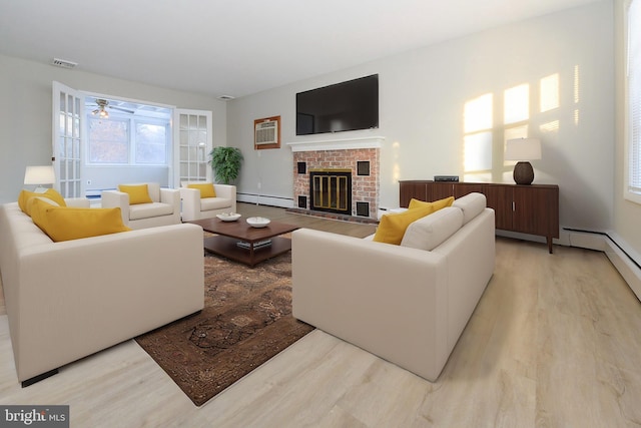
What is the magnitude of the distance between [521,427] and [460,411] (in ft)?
0.62

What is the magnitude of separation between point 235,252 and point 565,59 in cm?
417

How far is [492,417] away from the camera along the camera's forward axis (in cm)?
108

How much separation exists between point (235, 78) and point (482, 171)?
477 cm

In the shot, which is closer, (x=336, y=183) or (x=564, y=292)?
(x=564, y=292)

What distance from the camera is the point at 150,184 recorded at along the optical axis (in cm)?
457

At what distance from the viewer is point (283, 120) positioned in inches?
259

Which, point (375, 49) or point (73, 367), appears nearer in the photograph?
point (73, 367)

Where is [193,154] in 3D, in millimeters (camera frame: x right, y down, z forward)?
(-2869, -1338, 6848)

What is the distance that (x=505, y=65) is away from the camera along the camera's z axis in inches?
149

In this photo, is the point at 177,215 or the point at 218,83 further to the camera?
the point at 218,83

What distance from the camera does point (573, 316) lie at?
186 cm

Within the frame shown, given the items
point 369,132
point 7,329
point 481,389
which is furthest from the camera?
point 369,132

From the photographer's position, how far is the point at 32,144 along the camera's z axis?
495 centimetres

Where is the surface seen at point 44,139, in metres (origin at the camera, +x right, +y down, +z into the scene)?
(-4.64, -1.25, 5.08)

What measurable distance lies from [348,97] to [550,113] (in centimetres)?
301

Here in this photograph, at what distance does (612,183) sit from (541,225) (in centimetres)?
86

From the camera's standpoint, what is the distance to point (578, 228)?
135 inches

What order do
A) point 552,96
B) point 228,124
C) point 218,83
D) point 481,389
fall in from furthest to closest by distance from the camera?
point 228,124
point 218,83
point 552,96
point 481,389

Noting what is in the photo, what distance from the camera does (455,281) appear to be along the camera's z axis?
4.61ft

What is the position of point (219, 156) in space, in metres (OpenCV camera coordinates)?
(-2.39, -1.36, 7.19)

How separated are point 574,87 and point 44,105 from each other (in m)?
7.64

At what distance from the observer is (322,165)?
5793mm
